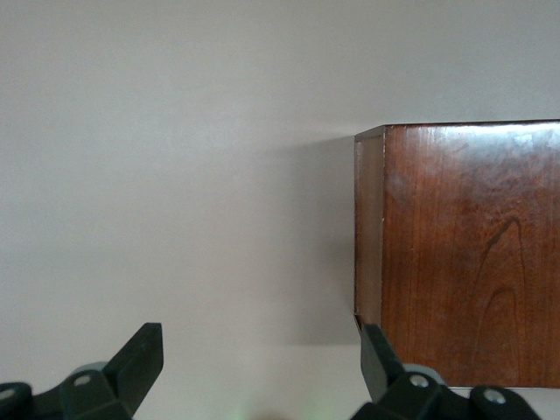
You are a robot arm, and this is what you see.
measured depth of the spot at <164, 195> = 64.0 cm.
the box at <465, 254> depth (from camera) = 41.7 cm.
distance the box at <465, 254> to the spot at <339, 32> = 41.6 cm.
